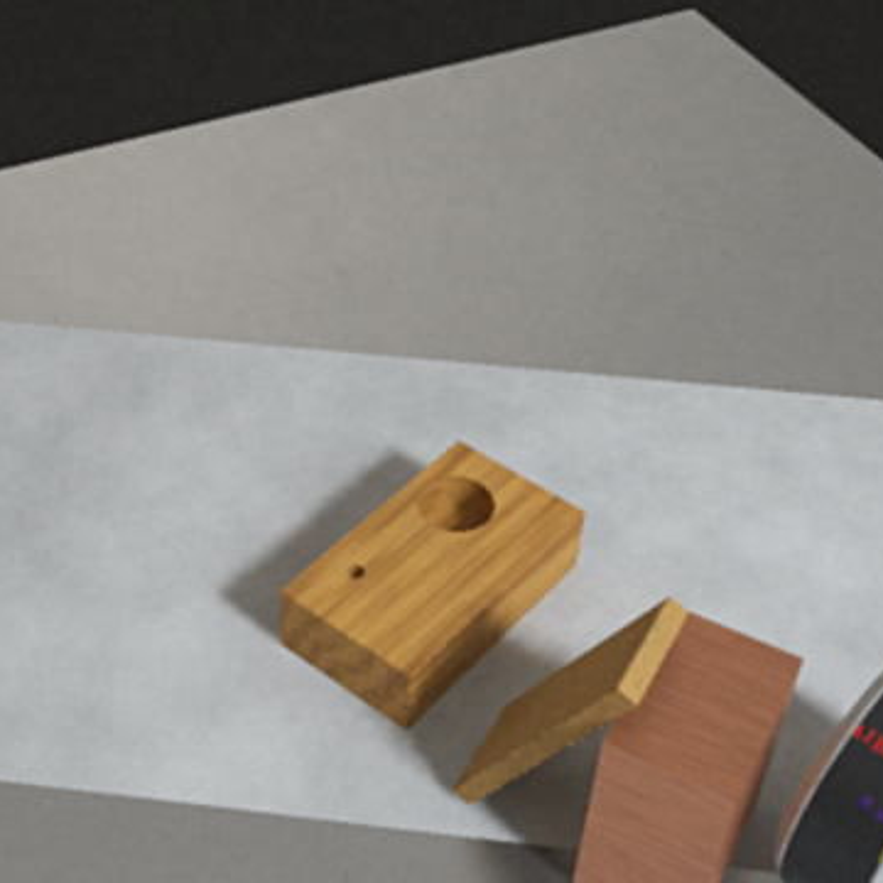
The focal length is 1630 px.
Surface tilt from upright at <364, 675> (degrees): 0
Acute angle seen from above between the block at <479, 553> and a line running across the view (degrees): 52
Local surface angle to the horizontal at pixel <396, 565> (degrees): 0
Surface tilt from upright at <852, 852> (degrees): 20
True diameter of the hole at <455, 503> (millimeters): 29
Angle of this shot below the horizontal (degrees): 43
